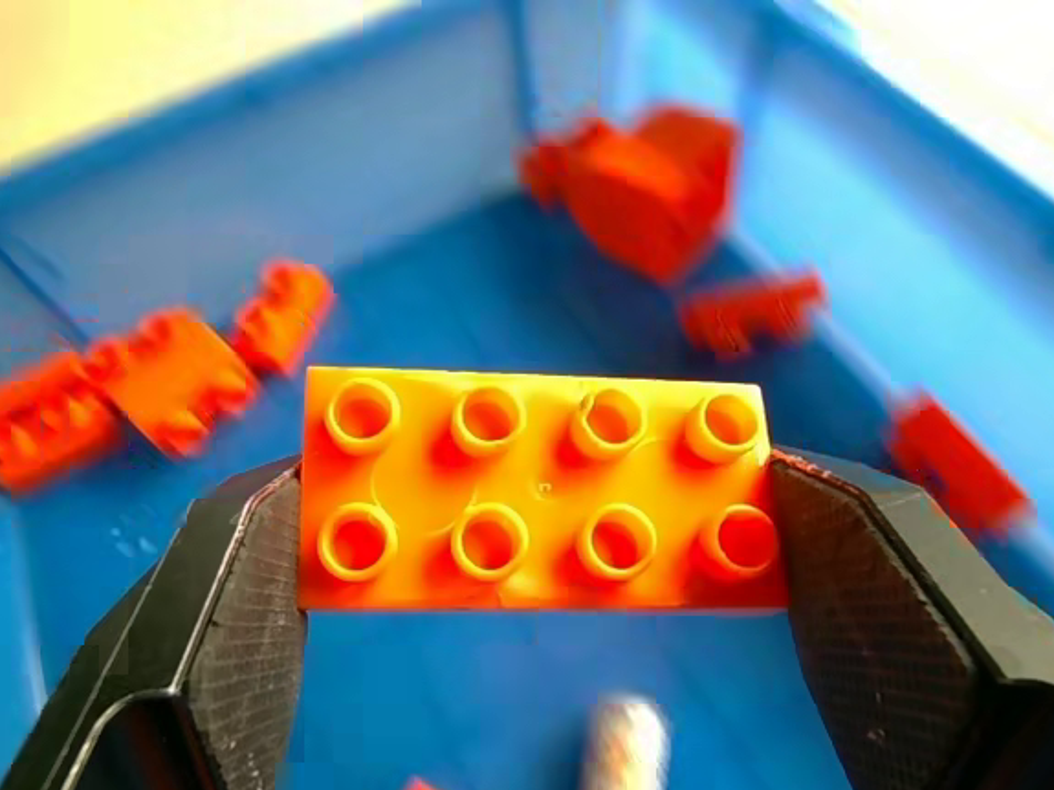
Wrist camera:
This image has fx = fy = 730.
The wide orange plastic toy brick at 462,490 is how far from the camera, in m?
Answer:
0.091m.
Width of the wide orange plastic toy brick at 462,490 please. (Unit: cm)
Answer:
I'd say 3.0cm.
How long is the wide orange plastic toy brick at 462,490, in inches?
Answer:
It's about 2.3in long.
